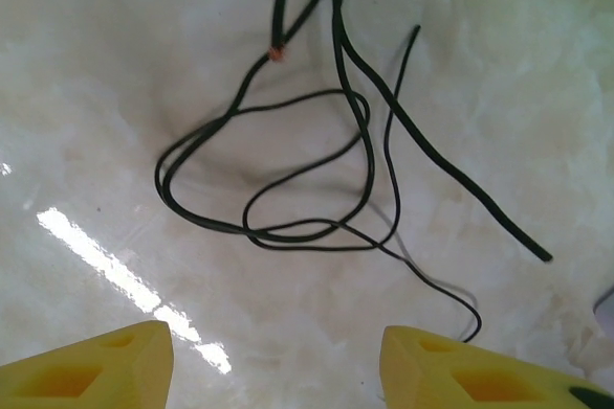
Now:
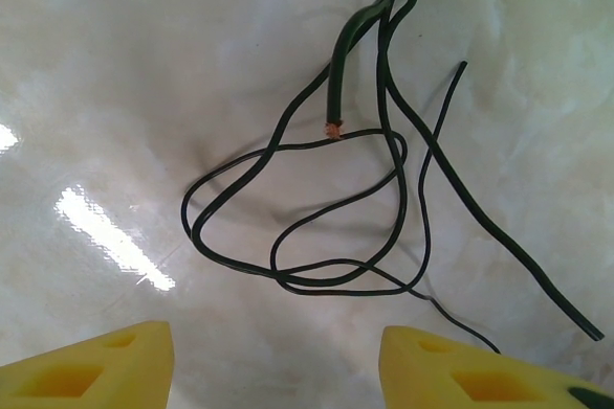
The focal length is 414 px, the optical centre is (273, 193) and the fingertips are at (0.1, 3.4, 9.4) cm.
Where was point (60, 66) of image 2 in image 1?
[31, 37]
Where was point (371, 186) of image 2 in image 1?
[338, 149]
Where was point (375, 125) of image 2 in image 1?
[336, 85]
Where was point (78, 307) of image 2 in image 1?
[58, 277]
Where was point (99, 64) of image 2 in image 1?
[68, 34]
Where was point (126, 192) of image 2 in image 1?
[101, 161]
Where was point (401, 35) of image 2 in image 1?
[356, 0]
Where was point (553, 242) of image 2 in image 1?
[521, 203]
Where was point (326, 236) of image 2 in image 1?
[298, 198]
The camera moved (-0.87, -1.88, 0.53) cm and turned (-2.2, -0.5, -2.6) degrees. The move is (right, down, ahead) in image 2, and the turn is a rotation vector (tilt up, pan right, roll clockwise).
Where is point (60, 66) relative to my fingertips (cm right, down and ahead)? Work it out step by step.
In image 1: (31, 37)
Lens distortion: small
Without the rotation = (31, 37) rotated by (2.2, 0.5, 2.6) degrees = (40, 8)
Disparity in y = 8 − 66 = -58 px
Pixels from centre = 8 − 193 = -185 px
Depth = (focal length × move down − pixels from centre × move ahead) ÷ disparity = (414 × (-1.88) − (-185) × 0.53) ÷ (-58) = (-778.32 − (-98.05)) ÷ (-58) = -680.27 ÷ (-58) = 11.7 cm
Right of the camera = (x − centre x) × depth ÷ focal length = (60 − 273) × 11.7 ÷ 414 = -6.0 cm
Down from the camera = (y − centre y) × depth ÷ focal length = (66 − 193) × 11.7 ÷ 414 = -3.6 cm
Offset = (right, down, depth) − fingertips = (-6.0, -3.6, 11.7) − (0.1, 3.4, 9.4) = (-6.1, -7.0, 2.3) cm
Between the fingers? no
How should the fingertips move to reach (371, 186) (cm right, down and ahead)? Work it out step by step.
In image 1: (338, 149)
Lens distortion: small
Without the rotation = (338, 149) rotated by (2.2, 0.5, 2.6) degrees = (344, 136)
Disparity in y = 136 − 186 = -50 px
Pixels from centre = 136 − 193 = -57 px
Depth = (focal length × move down − pixels from centre × move ahead) ÷ disparity = (414 × (-1.88) − (-57) × 0.53) ÷ (-50) = (-778.32 − (-30.21)) ÷ (-50) = -748.11 ÷ (-50) = 15.0 cm
Right of the camera = (x − centre x) × depth ÷ focal length = (371 − 273) × 15.0 ÷ 414 = 3.6 cm
Down from the camera = (y − centre y) × depth ÷ focal length = (186 − 193) × 15.0 ÷ 414 = -0.3 cm
Offset = (right, down, depth) − fingertips = (3.6, -0.3, 15.0) − (0.1, 3.4, 9.4) = (3.5, -3.7, 5.6) cm
Between the fingers? no
